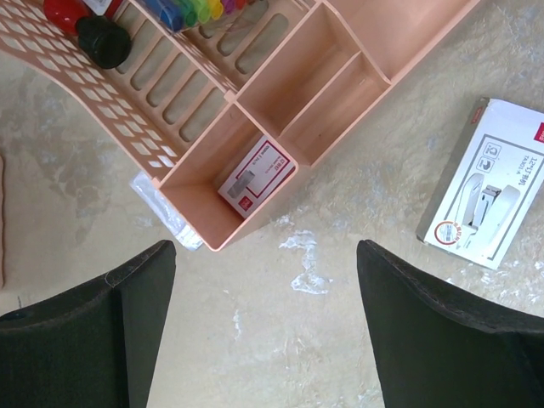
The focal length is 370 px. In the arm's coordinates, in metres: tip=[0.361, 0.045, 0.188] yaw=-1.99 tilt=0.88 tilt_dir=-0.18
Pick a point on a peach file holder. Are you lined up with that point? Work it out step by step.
Peach file holder: pixel (354, 44)
Where the gripper would land if lowered vertically: (325, 217)
Error right in the image ≈ 0.027 m
Error up in the image ≈ 0.118 m
Image right, in the arm's axes = (cos(yaw), sin(yaw)) = (cos(-1.99), sin(-1.99)) = (-0.407, -0.913)
Image up, in the arm's axes = (-sin(yaw), cos(yaw)) = (0.913, -0.407)
Move = error right * image right + error up * image up = 0.027 * (-0.407, -0.913) + 0.118 * (0.913, -0.407) = (0.097, -0.073) m
New position = tip + move = (0.361, 0.045) + (0.097, -0.073) = (0.458, -0.028) m
Distance to move = sqrt(0.097^2 + (-0.073)^2) = 0.121 m
Lined up (within 0.02 m)? 0.121 >= 0.02, so no
